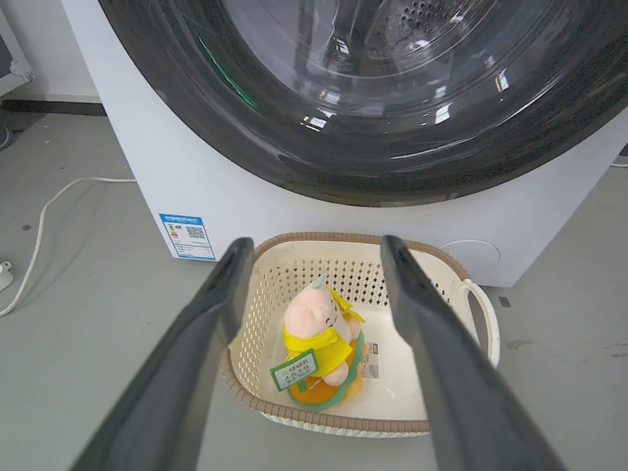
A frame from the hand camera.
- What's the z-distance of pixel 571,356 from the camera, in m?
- 0.494 m
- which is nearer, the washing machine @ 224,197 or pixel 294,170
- pixel 294,170
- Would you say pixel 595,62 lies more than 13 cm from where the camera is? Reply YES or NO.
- YES
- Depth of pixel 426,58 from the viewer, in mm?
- 332 mm
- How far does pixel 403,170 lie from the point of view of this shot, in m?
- 0.344 m
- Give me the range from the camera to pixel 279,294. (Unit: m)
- 0.495 m
